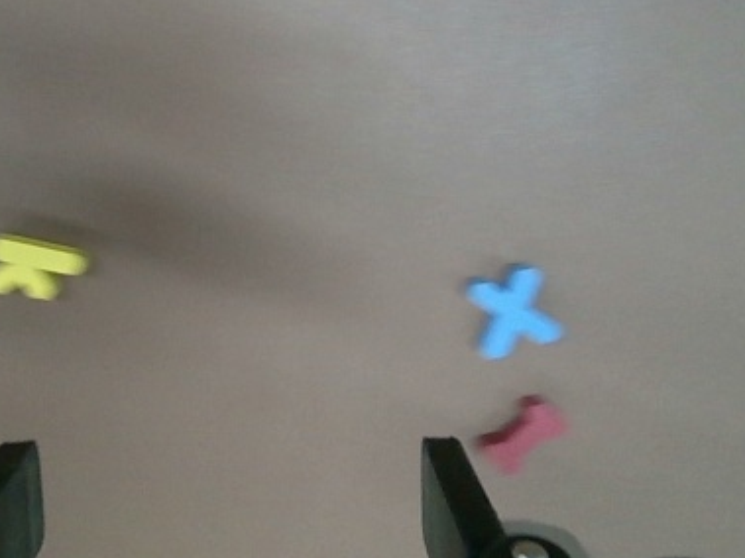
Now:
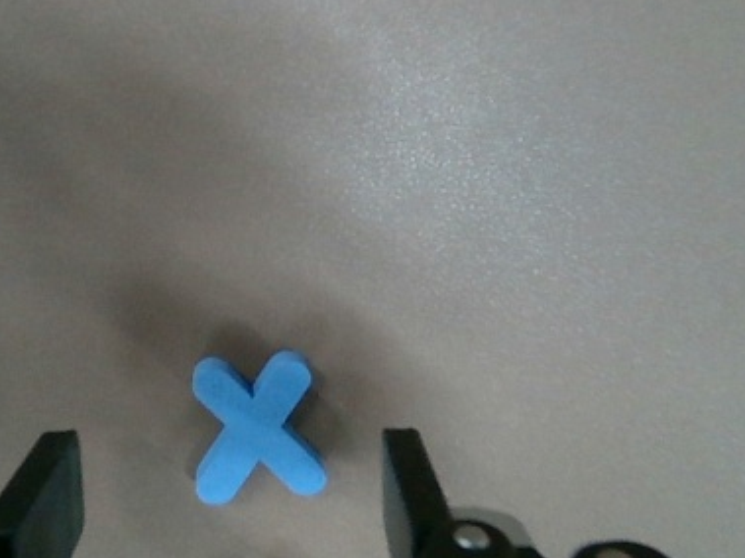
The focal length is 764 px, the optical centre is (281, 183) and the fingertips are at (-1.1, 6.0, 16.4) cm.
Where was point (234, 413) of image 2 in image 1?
[503, 306]
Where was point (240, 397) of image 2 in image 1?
[504, 297]
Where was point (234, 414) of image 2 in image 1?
[503, 307]
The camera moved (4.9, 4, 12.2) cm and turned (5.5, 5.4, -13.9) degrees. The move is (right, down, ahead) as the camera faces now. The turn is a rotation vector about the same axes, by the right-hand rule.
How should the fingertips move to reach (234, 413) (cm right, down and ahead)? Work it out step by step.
Same point in image 1: (503, 306)
Lens distortion: small
With the camera's turn undone = (503, 306) rotated by (-5.5, -5.4, 13.9) degrees = (387, 420)
Disparity in x = 387 − 234 = 153 px
Pixels from centre = 387 − 281 = 106 px
Depth = (focal length × move right − pixels from centre × move ahead) / disparity = (764 × 4.9 − 106 × 12.2) / 153 = (3743.6 − 1293.2) / 153 = 2450.4 / 153 = 16.0 cm
Right of the camera = (x − centre x) × depth / focal length = (234 − 281) × 16.0 / 764 = -1.0 cm
Down from the camera = (y − centre y) × depth / focal length = (413 − 183) × 16.0 / 764 = 4.8 cm
From the fingertips = (right, down, depth) − fingertips = (-1.0, 4.8, 16.0) − (-1.1, 6.0, 16.4) = (0.1, -1.2, -0.4) cm
Between the fingers? maybe
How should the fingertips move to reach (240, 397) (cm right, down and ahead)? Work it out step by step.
Same point in image 1: (504, 297)
Lens distortion: small
With the camera's turn undone = (504, 297) rotated by (-5.5, -5.4, 13.9) degrees = (390, 412)
Disparity in x = 390 − 240 = 150 px
Pixels from centre = 390 − 281 = 109 px
Depth = (focal length × move right − pixels from centre × move ahead) / disparity = (764 × 4.9 − 109 × 12.2) / 150 = (3743.6 − 1329.8) / 150 = 2413.8 / 150 = 16.1 cm
Right of the camera = (x − centre x) × depth / focal length = (240 − 281) × 16.1 / 764 = -0.9 cm
Down from the camera = (y − centre y) × depth / focal length = (397 − 183) × 16.1 / 764 = 4.5 cm
From the fingertips = (right, down, depth) − fingertips = (-0.9, 4.5, 16.1) − (-1.1, 6.0, 16.4) = (0.2, -1.5, -0.3) cm
Between the fingers? maybe
